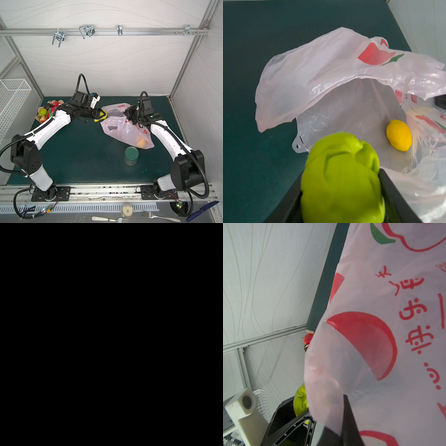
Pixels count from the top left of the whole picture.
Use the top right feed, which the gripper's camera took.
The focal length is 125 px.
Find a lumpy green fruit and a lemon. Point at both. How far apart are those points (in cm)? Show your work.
Lumpy green fruit: at (341, 174), depth ≈ 7.6 cm
Lemon: at (399, 135), depth ≈ 35.7 cm
Difference across the image ≈ 16.9 cm
Depth difference = 35.7 - 7.6 = 28.1 cm
Distance = sqrt(difference across the image^2 + depth difference^2) = sqrt(16.9^2 + 28.1^2) = 32.8 cm
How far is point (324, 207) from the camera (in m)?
0.068
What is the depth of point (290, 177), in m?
0.260
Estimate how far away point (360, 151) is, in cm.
8.9
